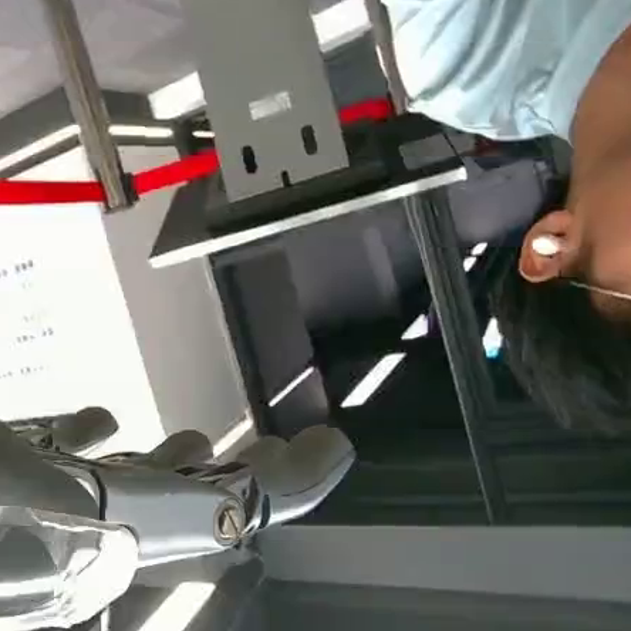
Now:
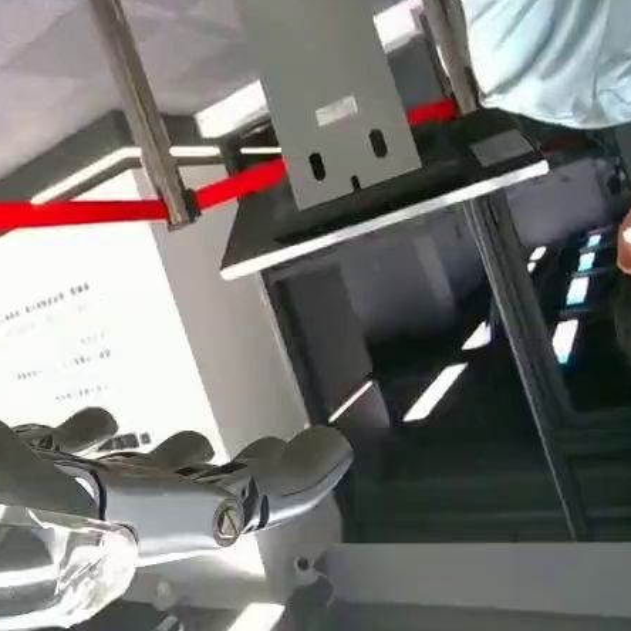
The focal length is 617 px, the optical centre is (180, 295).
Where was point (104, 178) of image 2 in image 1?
[48, 156]
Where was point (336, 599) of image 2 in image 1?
[266, 577]
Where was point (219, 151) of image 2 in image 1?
[172, 133]
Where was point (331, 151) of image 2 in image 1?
[263, 145]
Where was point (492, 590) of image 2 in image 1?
[413, 570]
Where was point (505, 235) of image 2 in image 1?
[443, 231]
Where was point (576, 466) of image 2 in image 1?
[497, 454]
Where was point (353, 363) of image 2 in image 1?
[295, 348]
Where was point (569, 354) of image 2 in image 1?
[497, 349]
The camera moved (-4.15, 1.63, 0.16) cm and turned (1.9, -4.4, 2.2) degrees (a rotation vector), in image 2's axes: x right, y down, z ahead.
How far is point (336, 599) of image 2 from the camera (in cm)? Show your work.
In image 1: (266, 577)
Lens distortion: small
Without the rotation = (266, 577) rotated by (-1.9, 4.4, -2.2) degrees = (328, 602)
Shift in x = 328 − 336 = -8 px, too small to triangulate
Depth by eye ≈ 345.7 cm
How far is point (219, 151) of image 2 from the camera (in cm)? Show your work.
In image 1: (172, 133)
Lens distortion: small
Without the rotation = (172, 133) rotated by (-1.9, 4.4, -2.2) degrees = (214, 154)
Shift in x = 214 − 219 = -5 px, too small to triangulate
Depth by eye ≈ 385.0 cm
